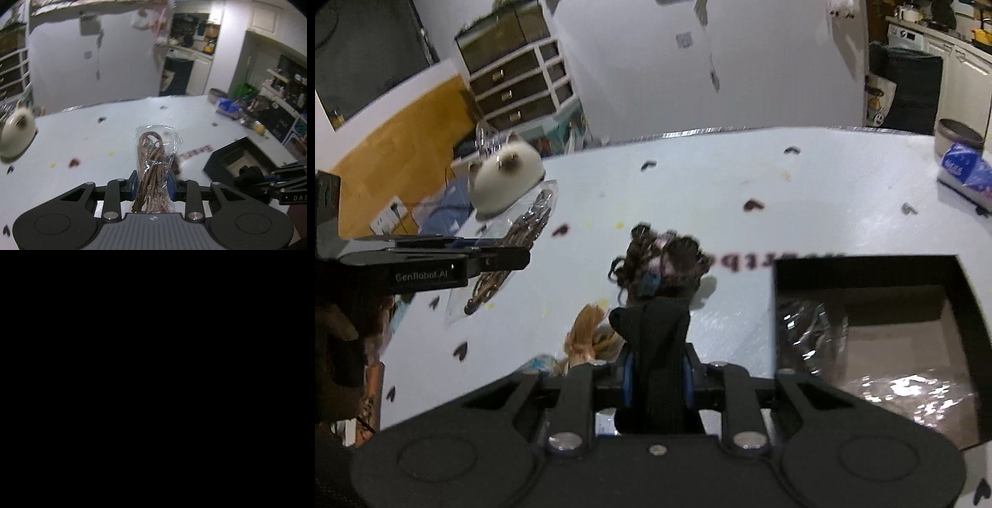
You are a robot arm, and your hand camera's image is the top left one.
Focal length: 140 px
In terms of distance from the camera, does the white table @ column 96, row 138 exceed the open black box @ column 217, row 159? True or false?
True

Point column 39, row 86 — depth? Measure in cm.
78 centimetres

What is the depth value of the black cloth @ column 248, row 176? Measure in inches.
7 inches

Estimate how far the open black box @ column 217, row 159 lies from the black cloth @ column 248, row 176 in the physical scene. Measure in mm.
143 millimetres

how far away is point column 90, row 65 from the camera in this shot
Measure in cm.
91 centimetres

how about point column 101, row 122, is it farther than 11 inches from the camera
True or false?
True

